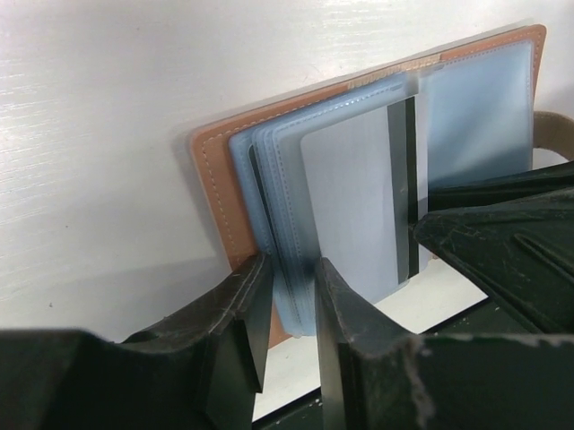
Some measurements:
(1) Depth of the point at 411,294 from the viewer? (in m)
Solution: ~0.211 metres
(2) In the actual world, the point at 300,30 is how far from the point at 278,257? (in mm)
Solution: ~80 millimetres
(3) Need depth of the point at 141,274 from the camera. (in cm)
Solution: ~13.5 centimetres
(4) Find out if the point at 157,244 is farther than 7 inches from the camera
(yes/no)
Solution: no
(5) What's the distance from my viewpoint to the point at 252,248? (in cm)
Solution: ~14.7 centimetres
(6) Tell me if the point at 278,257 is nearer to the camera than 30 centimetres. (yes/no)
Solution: yes
